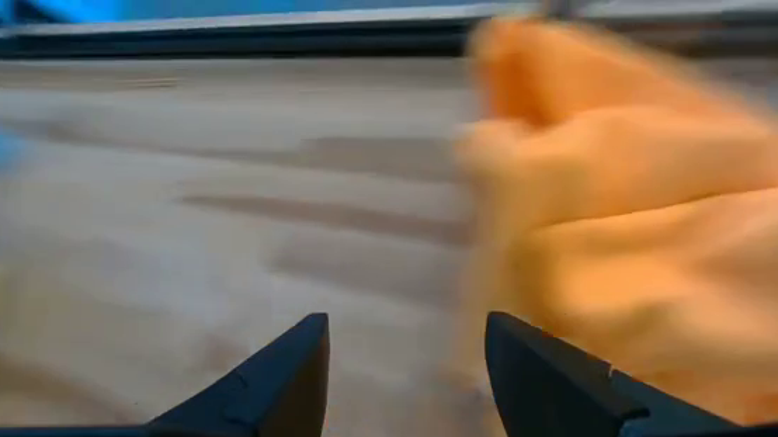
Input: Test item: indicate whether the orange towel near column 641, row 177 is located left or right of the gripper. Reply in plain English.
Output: Should be right.
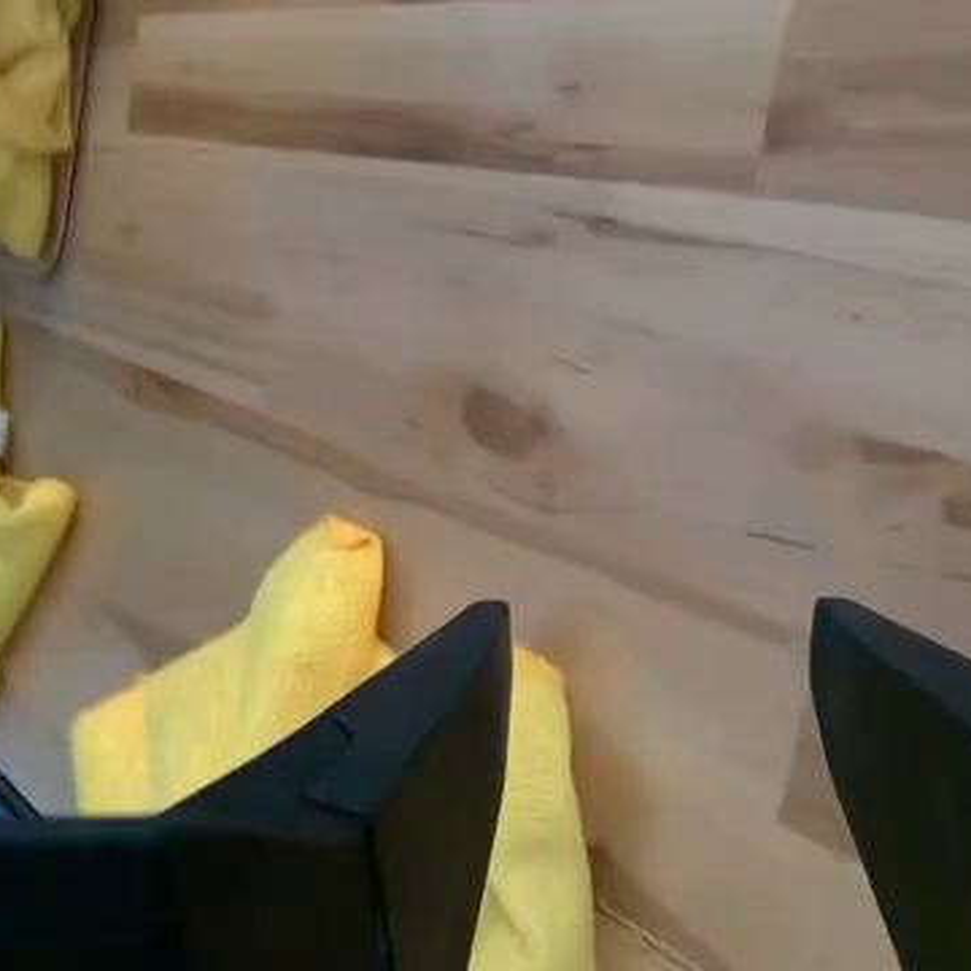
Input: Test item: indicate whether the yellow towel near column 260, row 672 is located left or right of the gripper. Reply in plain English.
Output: Should be left.
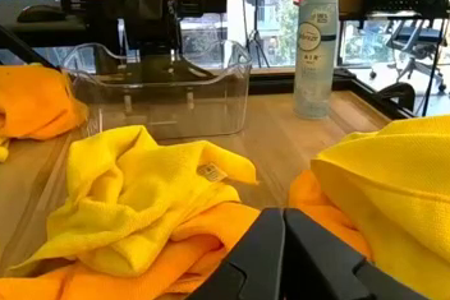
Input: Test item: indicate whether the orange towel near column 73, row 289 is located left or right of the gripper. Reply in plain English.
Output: Should be left.
